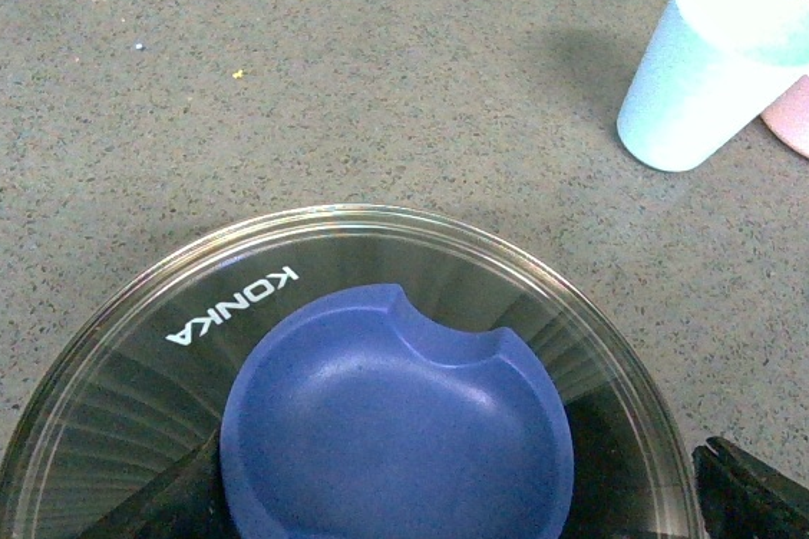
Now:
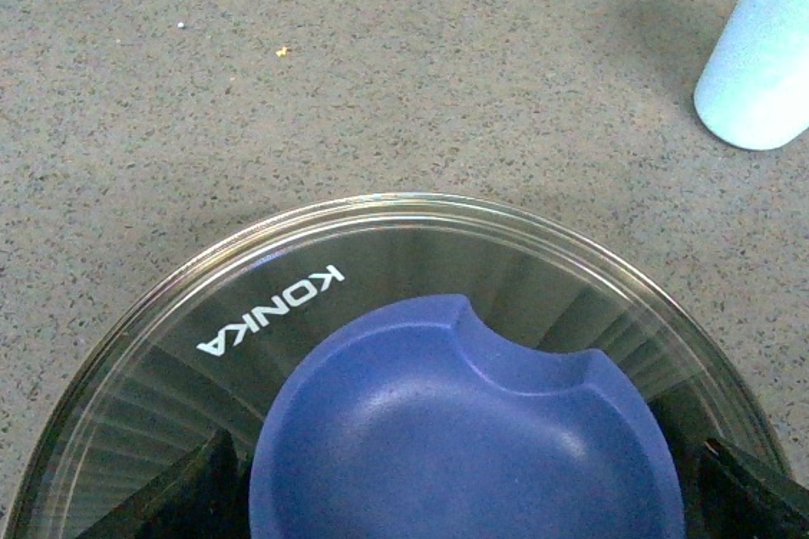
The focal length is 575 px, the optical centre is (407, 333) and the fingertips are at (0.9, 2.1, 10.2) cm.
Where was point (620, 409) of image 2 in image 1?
[525, 375]
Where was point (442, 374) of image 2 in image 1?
[381, 351]
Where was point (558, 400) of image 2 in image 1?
[476, 370]
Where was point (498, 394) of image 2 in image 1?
[427, 367]
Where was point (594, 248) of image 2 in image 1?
[520, 254]
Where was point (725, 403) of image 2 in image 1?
[634, 393]
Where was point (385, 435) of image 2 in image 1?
[333, 400]
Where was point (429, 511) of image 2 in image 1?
[369, 460]
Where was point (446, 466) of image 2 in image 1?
[384, 424]
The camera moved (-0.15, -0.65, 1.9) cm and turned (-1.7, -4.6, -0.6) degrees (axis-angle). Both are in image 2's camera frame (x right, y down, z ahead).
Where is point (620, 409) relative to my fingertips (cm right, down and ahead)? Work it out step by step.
In image 1: (525, 375)
Lens distortion: small
With the camera's turn undone = (525, 375) rotated by (1.7, 4.6, 0.6) degrees = (573, 360)
Shift in y = 360 - 409 = -49 px
Pixels from centre = 360 - 333 = 27 px
Depth = (focal length · move down - pixels from centre · move ahead) / shift = (575 · (-0.65) - 27 · 1.9) / (-49) = (-373.75 - 51.3) / (-49) = -425.05 / (-49) = 8.7 cm
Right of the camera = (x - centre x) · depth / focal length = (620 - 407) · 8.7 / 575 = 3.2 cm
Down from the camera = (y - centre y) · depth / focal length = (409 - 333) · 8.7 / 575 = 1.1 cm
Offset = (right, down, depth) - fingertips = (3.2, 1.1, 8.7) - (0.9, 2.1, 10.2) = (2.3, -1.0, -1.5) cm
Between the fingers? maybe
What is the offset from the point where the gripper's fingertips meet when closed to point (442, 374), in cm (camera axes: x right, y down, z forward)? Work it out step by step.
In image 1: (381, 351)
Lens distortion: small
With the camera's turn undone = (381, 351) rotated by (1.7, 4.6, 0.6) degrees = (427, 334)
Shift in y = 334 - 374 = -40 px
Pixels from centre = 334 - 333 = 1 px
Depth = (focal length · move down - pixels from centre · move ahead) / shift = (575 · (-0.65) - 1 · 1.9) / (-40) = (-373.75 - 1.9) / (-40) = -375.65 / (-40) = 9.4 cm
Right of the camera = (x - centre x) · depth / focal length = (442 - 407) · 9.4 / 575 = 0.6 cm
Down from the camera = (y - centre y) · depth / focal length = (374 - 333) · 9.4 / 575 = 0.7 cm
Offset = (right, down, depth) - fingertips = (0.6, 0.7, 9.4) - (0.9, 2.1, 10.2) = (-0.3, -1.4, -0.8) cm
Between the fingers? maybe
